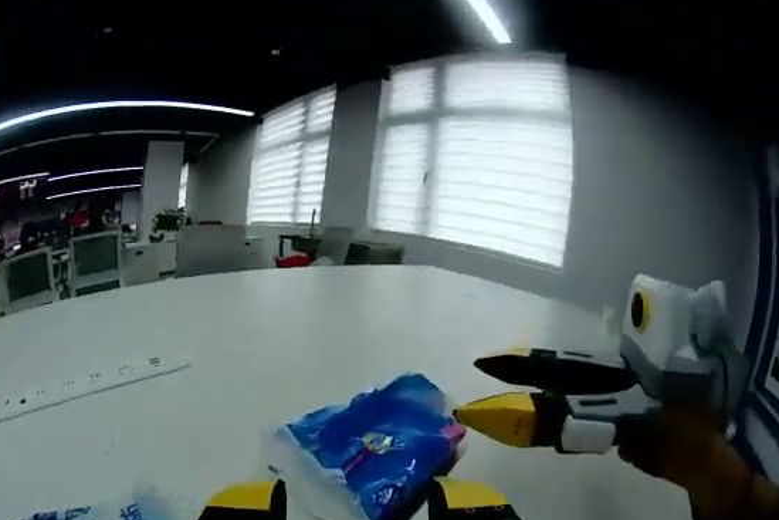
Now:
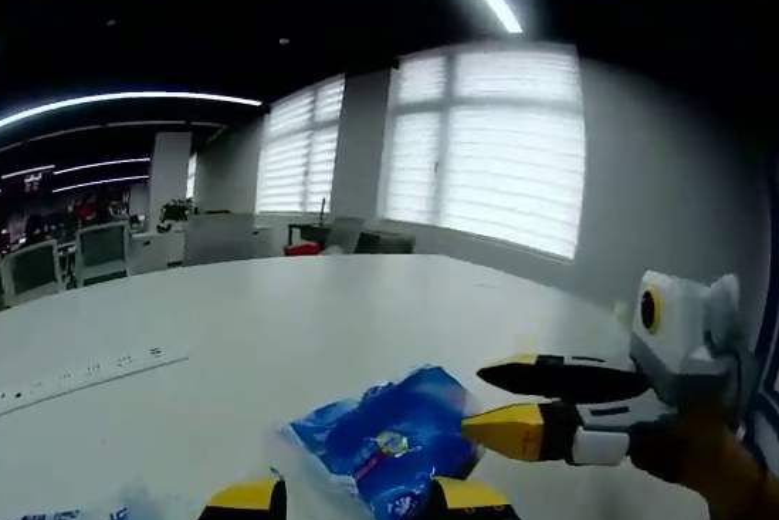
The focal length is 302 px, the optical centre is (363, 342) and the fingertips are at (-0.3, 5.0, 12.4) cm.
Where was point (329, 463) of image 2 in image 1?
[321, 458]
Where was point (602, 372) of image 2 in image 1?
[592, 367]
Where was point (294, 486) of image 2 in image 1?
[291, 483]
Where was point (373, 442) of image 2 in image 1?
[359, 441]
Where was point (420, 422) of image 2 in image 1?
[402, 424]
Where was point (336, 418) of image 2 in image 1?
[327, 418]
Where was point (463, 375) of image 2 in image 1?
[443, 381]
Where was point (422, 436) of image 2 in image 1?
[403, 436]
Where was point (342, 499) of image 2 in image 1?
[332, 490]
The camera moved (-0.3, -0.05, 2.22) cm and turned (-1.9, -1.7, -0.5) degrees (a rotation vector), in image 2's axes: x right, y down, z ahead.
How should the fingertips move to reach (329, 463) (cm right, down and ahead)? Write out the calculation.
Match in image 1: (321, 458)
Lens distortion: small
Corrected for the turn = (321, 458) rotated by (1.9, 1.7, 0.5) degrees = (330, 446)
Parallax in y = 446 - 463 = -17 px
Pixels from centre = 446 - 342 = 104 px
Depth = (focal length * move down - pixels from centre * move ahead) / parallax = (302 * (-0.05) - 104 * 2.22) / (-17) = (-15.1 - 230.88) / (-17) = -245.98 / (-17) = 14.5 cm
Right of the camera: about -1.7 cm
Down from the camera: about 6.2 cm
Offset = (right, down, depth) - fingertips = (-1.7, 6.2, 14.5) - (-0.3, 5.0, 12.4) = (-1.4, 1.2, 2.1) cm
Between the fingers? no
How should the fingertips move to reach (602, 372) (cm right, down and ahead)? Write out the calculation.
Match in image 1: (592, 367)
Lens distortion: too large to triangulate
Estimated depth: about 15.2 cm
Right of the camera: about 15.8 cm
Down from the camera: about 2.0 cm
Offset = (right, down, depth) - fingertips = (15.8, 2.0, 15.2) - (-0.3, 5.0, 12.4) = (16.1, -3.0, 2.8) cm
Between the fingers? no
